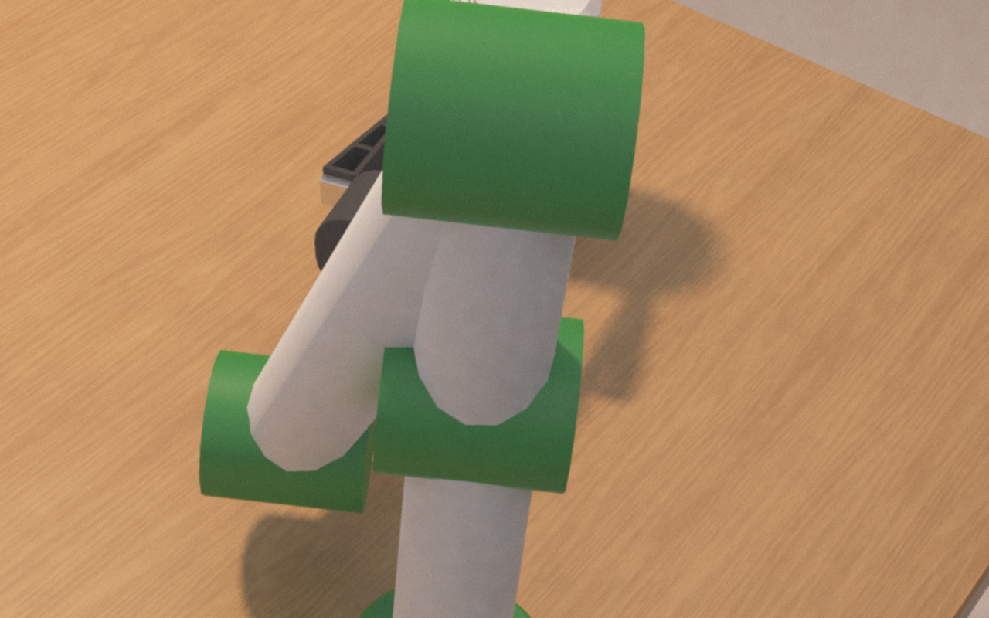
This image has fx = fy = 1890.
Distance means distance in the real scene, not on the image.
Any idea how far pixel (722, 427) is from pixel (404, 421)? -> 13.4 inches
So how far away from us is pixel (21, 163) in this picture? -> 43.6 inches
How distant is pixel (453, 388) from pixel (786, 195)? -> 20.6 inches
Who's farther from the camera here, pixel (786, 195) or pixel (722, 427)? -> pixel (786, 195)
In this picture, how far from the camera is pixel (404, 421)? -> 27.2 inches
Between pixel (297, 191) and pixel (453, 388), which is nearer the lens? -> pixel (453, 388)
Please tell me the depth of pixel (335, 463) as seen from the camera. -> 32.7 inches
